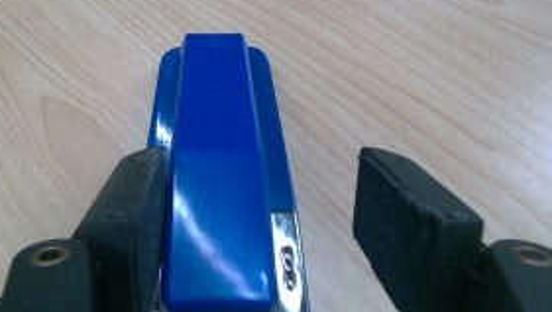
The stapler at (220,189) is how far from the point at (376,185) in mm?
Approximately 38 millimeters.
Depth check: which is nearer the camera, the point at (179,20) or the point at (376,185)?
The point at (376,185) sits closer.
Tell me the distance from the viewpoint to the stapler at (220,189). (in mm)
Close to 108 millimeters.
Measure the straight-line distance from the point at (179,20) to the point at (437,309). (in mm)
The distance is about 184 millimeters.
